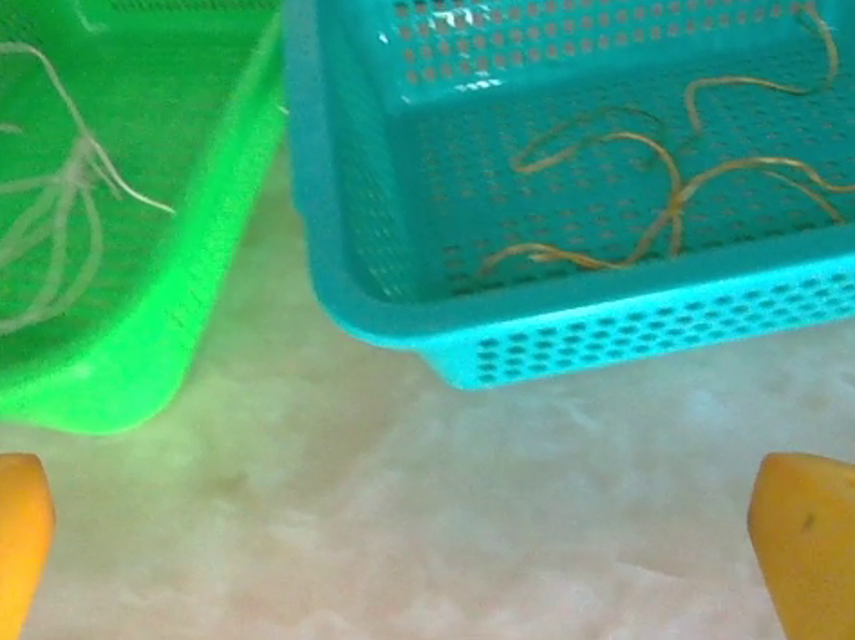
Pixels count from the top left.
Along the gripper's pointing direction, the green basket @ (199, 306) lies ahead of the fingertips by 20.2 cm.
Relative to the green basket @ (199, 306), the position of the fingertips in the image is lower.
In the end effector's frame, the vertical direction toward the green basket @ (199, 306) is down.
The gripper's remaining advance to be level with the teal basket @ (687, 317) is 15.3 cm.
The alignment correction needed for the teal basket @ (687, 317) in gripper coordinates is 10.8 cm to the right and 7.4 cm down.
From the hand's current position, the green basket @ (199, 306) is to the left.
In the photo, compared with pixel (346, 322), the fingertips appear lower.
